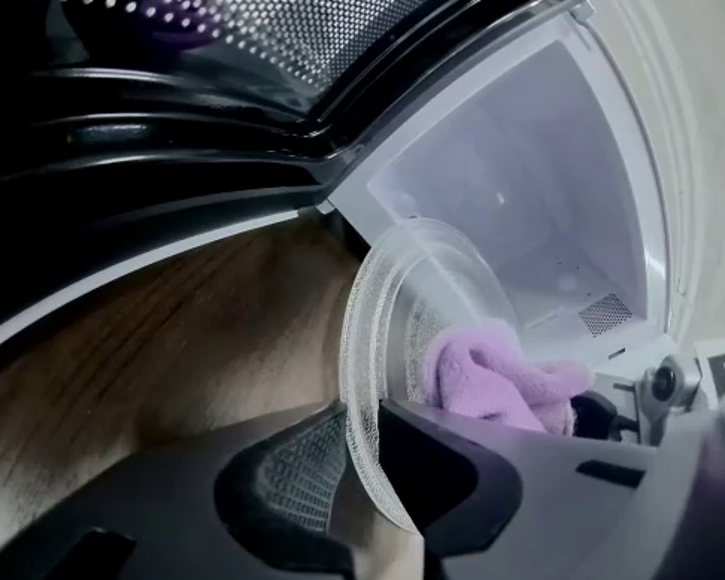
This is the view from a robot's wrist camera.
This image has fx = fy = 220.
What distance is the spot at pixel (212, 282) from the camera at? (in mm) The depth is 91 mm.
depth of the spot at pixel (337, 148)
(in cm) Estimated at 10.2 cm.
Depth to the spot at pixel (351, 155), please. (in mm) Depth: 119 mm.
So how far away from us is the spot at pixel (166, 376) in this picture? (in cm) Looks like 6.1 cm.
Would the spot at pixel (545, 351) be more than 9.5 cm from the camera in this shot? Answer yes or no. Yes.
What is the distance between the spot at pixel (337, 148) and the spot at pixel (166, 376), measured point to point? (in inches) About 4.8 in, straight-line.
